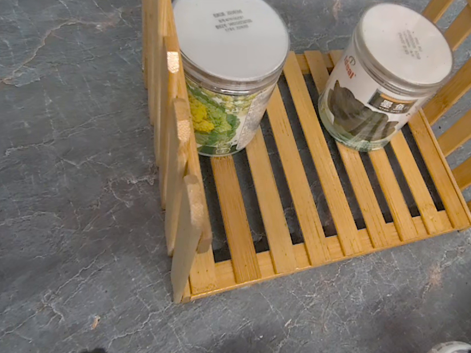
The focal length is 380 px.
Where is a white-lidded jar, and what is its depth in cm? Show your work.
Location: (395, 65)
Opposite edges: (342, 57), (424, 102)
Apparent span = √((424 - 342)² + (102 - 57)²) = 94 px
True span ≈ 7.5 cm
Depth = focal length · true span / apparent span = 380 · 7.5 / 94 = 30.3 cm
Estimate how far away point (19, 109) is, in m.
0.320
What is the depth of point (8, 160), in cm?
29.9
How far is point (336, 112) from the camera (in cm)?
35.1
